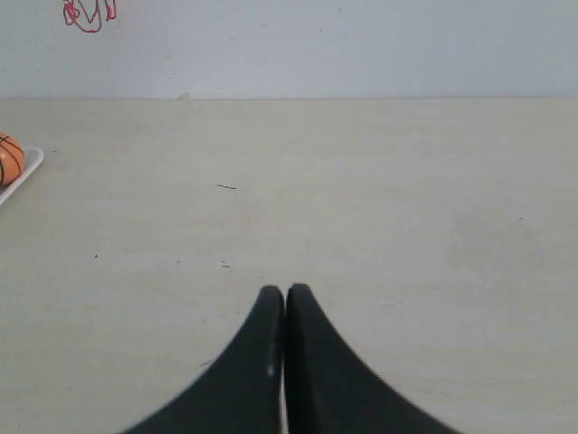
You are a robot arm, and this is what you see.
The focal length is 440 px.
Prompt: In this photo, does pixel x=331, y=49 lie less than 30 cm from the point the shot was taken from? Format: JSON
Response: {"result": false}

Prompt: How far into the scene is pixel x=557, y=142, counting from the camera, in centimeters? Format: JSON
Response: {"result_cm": 51.9}

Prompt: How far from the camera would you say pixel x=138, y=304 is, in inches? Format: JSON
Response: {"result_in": 13.5}

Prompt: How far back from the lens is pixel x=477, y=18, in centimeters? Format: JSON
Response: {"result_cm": 58.3}

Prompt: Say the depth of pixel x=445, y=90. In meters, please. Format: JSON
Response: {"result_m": 0.637}

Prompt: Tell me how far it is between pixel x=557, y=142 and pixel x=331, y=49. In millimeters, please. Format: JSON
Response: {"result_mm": 305}

